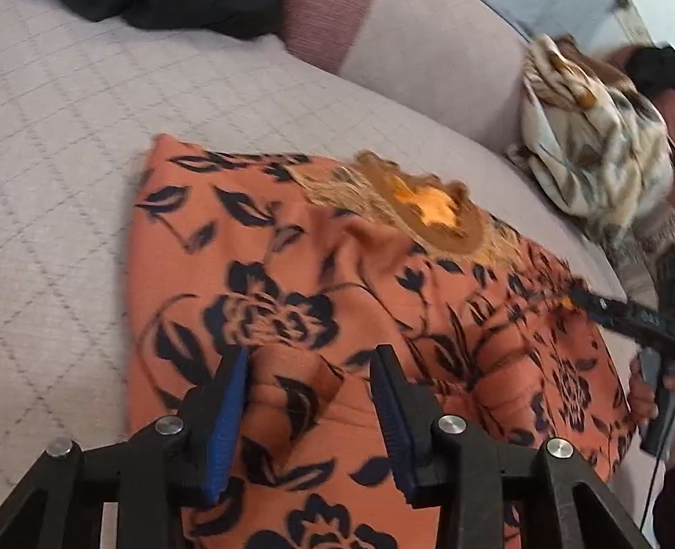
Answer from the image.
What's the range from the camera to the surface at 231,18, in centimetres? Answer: 28.4 centimetres.
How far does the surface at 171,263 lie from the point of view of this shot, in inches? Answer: 5.9 inches.
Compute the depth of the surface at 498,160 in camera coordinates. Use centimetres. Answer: 57.6 centimetres.
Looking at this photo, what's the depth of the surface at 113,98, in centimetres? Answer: 19.7 centimetres.
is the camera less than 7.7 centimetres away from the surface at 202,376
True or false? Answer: False.
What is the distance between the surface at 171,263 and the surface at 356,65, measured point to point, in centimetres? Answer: 41.3 centimetres.
